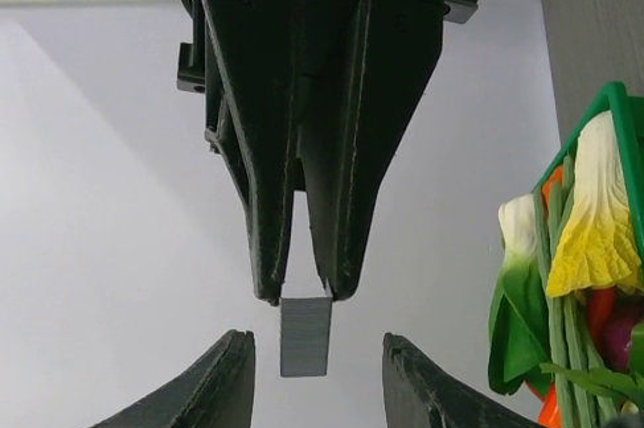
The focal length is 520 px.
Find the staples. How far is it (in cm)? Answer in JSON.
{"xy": [307, 336], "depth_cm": 12.9}
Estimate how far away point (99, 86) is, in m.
0.810
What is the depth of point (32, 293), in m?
0.723
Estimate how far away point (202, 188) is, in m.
0.755
